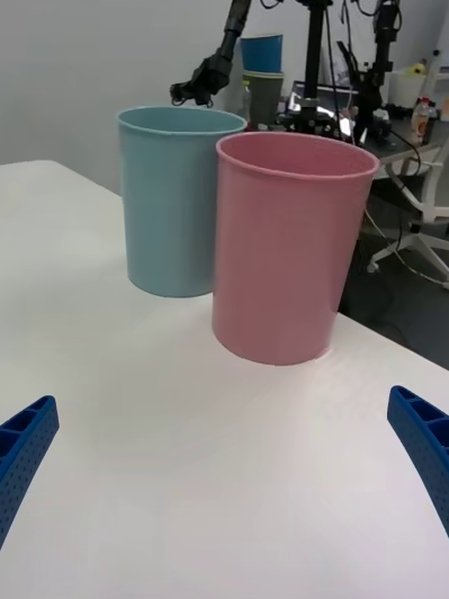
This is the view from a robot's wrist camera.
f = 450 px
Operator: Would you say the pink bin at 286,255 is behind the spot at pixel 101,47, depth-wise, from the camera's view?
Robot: no
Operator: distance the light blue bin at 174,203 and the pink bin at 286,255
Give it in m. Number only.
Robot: 0.17
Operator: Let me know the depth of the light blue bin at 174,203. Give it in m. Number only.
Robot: 0.52
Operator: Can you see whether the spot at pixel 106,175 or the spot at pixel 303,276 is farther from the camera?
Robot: spot at pixel 106,175
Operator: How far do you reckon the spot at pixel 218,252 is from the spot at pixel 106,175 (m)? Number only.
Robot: 1.46
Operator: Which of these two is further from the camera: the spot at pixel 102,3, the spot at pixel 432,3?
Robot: spot at pixel 432,3
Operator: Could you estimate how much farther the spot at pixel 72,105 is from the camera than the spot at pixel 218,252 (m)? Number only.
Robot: 1.08
